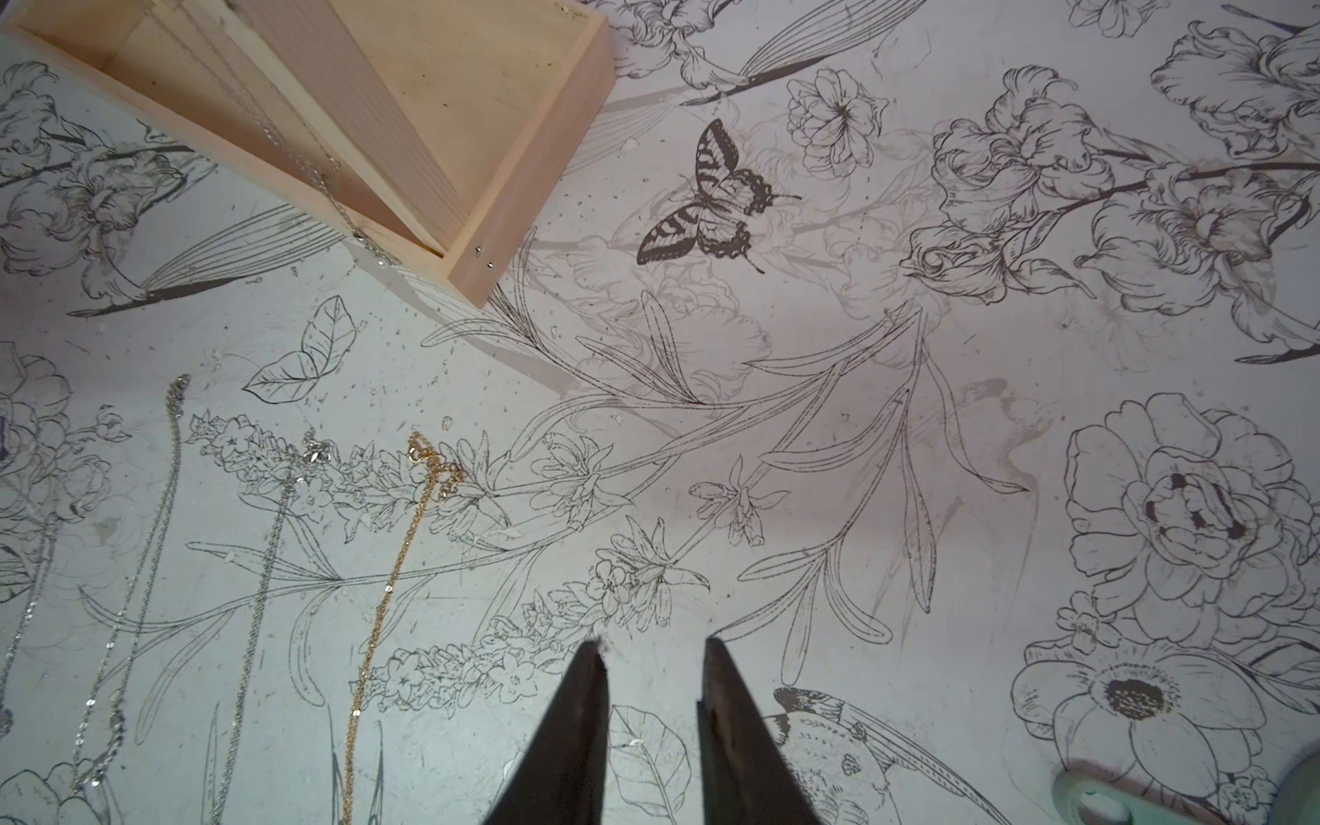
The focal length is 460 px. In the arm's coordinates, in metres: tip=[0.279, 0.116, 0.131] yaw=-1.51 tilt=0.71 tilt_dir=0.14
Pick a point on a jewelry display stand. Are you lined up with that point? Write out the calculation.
Jewelry display stand: at (447, 107)
Where the gripper would land if it went straight down: (668, 590)
Gap right in the image: about -0.129 m
Gap up in the image: about 0.249 m
Image right, in the arm's axes = (cos(yaw), sin(yaw)) = (cos(-1.51), sin(-1.51)) = (0.061, -0.998)
Image up, in the arm's axes = (-sin(yaw), cos(yaw)) = (0.998, 0.061)
Move = gap right * image right + gap up * image up = -0.129 * (0.061, -0.998) + 0.249 * (0.998, 0.061) = (0.241, 0.144) m
New position = tip + move = (0.279, 0.116) + (0.241, 0.144) = (0.520, 0.260) m
Length of the move = sqrt(0.241^2 + 0.144^2) = 0.281 m
Lined up (within 0.02 m)? 0.281 >= 0.02, so no
